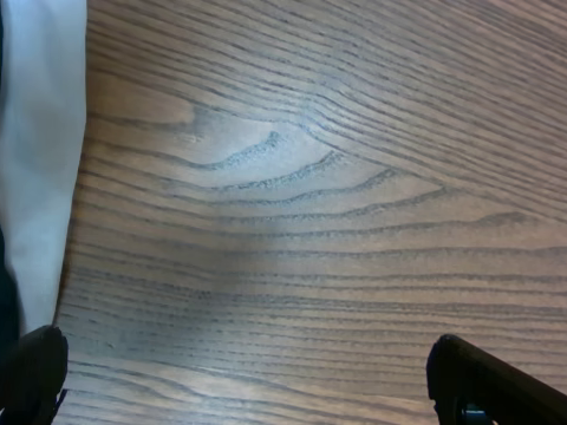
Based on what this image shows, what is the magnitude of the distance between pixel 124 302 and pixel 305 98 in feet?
0.411

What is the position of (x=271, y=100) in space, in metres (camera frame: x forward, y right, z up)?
(0.174, -0.006, 0.050)

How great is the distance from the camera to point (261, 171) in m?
0.178

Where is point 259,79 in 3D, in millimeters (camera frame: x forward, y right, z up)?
(171, -11, 59)

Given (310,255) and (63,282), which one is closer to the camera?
(63,282)

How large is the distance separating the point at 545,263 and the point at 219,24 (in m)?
0.220

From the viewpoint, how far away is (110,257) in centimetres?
16.5

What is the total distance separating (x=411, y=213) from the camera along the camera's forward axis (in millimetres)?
203

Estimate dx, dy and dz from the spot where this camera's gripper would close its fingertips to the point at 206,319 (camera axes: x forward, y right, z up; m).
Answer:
(0.088, -0.028, -0.018)

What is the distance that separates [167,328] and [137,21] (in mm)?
136

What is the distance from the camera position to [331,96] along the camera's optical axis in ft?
0.594

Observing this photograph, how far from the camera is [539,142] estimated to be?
21.6 cm

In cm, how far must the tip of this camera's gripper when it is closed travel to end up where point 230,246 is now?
8.8

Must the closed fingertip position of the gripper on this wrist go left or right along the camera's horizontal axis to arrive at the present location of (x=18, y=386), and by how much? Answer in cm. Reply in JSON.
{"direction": "left", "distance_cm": 4.4}

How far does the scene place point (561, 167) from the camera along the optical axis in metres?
0.223

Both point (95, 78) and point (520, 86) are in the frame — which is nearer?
point (95, 78)

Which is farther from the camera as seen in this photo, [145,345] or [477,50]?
[477,50]

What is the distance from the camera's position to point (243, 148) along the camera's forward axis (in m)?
0.174

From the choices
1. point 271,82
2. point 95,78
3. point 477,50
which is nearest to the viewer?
point 95,78

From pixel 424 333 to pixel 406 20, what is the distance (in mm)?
162

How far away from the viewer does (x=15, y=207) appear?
131 mm

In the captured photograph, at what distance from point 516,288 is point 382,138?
0.123 m

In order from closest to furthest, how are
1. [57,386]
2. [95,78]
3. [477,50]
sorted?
[57,386]
[95,78]
[477,50]

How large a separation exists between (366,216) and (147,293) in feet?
0.370

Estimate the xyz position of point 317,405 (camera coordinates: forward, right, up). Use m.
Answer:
(0.207, 0.018, -0.104)

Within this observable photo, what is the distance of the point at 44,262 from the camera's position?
14.1 centimetres

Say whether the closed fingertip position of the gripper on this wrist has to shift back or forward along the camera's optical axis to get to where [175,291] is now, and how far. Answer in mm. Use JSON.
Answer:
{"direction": "forward", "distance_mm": 81}
